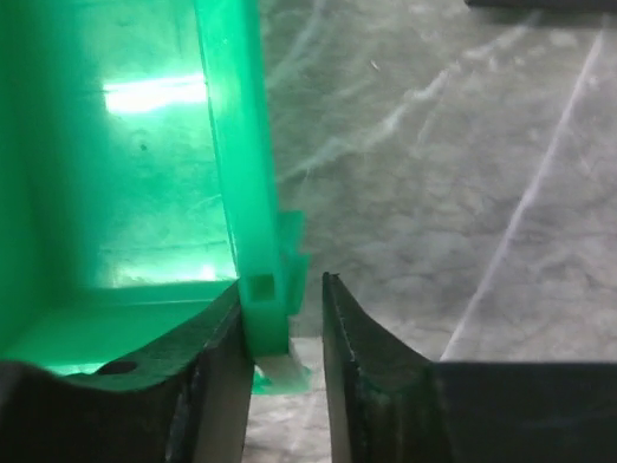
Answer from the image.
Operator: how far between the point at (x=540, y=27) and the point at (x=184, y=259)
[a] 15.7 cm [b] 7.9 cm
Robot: a
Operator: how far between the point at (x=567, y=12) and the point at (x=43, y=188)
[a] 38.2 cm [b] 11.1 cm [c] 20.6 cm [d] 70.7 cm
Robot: c
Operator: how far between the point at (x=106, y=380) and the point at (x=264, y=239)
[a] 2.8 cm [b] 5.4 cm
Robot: b
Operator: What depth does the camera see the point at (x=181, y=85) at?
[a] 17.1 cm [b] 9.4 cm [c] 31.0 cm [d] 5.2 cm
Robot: a
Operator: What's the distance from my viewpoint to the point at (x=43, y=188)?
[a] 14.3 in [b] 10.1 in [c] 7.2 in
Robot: c
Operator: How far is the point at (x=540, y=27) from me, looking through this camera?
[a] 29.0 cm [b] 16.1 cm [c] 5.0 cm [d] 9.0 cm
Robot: b
